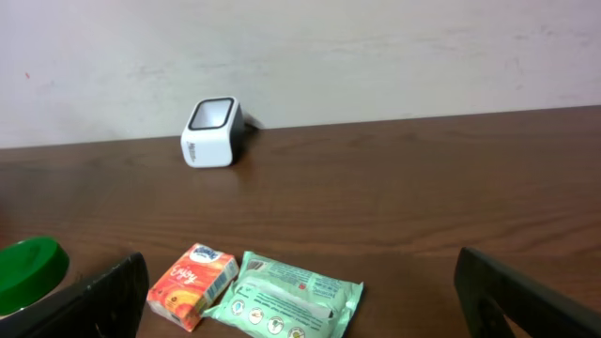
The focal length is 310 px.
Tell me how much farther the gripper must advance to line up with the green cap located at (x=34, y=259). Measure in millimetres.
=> Still 126 millimetres.
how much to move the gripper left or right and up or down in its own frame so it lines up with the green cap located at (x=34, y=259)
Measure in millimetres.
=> Go 223 millimetres to the left and 105 millimetres down.
